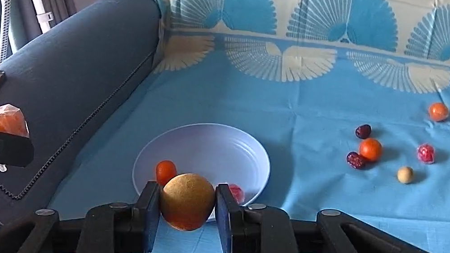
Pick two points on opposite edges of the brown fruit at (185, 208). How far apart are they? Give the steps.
Real size ≈ 2.3 cm
Endpoints: (181, 230), (193, 173)
Apparent size = √((193 - 181)² + (230 - 173)²) = 58 px
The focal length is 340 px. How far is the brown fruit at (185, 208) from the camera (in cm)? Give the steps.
Depth = focal length · real size / apparent size = 340 · 2.3 / 58 = 13.5 cm
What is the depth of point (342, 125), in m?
0.523
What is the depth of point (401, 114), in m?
0.517
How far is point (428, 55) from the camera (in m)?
0.630
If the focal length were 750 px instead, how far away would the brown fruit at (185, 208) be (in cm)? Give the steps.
Depth = focal length · real size / apparent size = 750 · 2.3 / 58 = 29.7 cm
